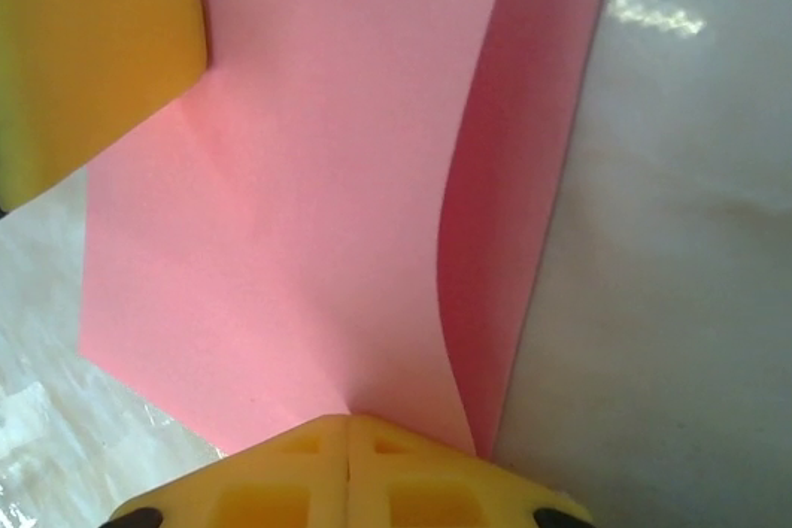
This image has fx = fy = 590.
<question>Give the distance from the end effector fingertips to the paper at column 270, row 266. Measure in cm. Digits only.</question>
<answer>3.2</answer>
